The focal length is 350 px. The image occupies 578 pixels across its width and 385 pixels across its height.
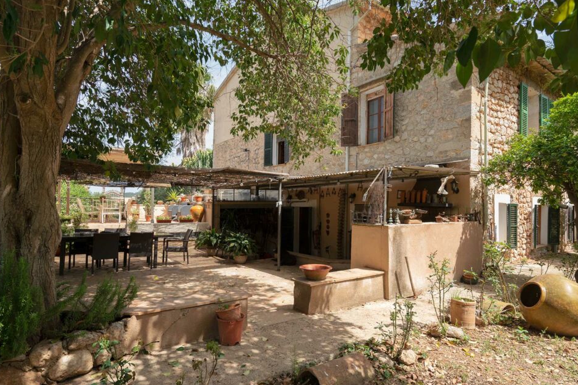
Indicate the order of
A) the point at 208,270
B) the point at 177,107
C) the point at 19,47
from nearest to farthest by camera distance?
the point at 19,47 → the point at 177,107 → the point at 208,270

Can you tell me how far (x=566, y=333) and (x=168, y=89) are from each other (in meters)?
5.78

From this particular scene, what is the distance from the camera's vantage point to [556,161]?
5780 mm

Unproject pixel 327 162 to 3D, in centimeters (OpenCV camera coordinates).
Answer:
(119, -92, 1068)

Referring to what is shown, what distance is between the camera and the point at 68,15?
3.09 meters

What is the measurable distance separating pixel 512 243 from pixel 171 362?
7.90m

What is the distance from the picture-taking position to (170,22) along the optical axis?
11.6 ft

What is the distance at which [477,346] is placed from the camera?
4153 millimetres

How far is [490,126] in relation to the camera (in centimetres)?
768

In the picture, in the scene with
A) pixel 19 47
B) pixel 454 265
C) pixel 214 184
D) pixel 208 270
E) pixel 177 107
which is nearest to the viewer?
pixel 19 47

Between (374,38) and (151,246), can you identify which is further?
(151,246)

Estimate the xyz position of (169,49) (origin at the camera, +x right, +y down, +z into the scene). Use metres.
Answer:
(-1.35, -1.61, 3.85)

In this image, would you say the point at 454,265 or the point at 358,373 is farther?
the point at 454,265

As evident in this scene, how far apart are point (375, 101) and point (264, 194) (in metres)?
5.21

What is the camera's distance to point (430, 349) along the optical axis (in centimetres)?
407

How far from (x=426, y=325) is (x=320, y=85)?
4.52 meters

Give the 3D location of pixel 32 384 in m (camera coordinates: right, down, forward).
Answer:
(-2.19, 1.65, 2.96)

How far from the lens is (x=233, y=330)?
158 inches

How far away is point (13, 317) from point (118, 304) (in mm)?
973

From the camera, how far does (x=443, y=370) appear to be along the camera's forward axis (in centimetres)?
356

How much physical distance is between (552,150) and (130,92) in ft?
23.4

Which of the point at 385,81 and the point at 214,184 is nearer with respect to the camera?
the point at 385,81

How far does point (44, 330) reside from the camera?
326 centimetres
